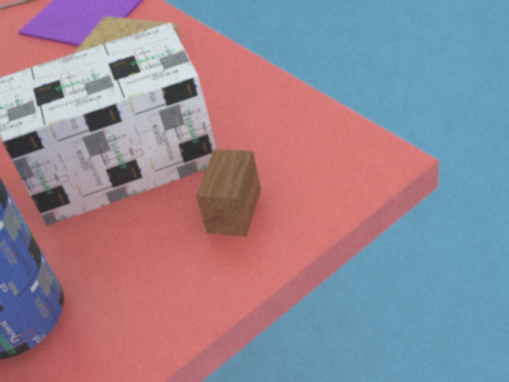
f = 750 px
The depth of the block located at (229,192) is 0.459 m.
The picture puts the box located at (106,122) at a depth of 0.473 m.
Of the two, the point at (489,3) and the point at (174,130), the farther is the point at (489,3).
